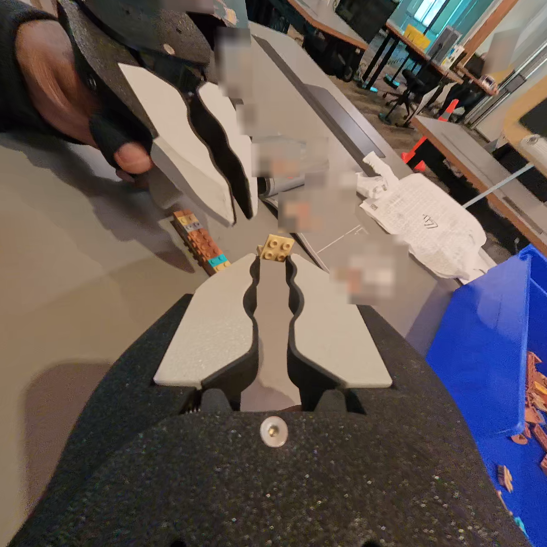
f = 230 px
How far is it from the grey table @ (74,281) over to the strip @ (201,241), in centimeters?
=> ~9.5 cm
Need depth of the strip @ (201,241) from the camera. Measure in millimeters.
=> ~206 mm
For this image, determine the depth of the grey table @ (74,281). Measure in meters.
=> ~0.166 m
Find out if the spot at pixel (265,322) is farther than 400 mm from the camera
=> no
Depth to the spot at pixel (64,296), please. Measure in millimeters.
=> ~159 mm
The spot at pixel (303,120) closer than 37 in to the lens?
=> yes
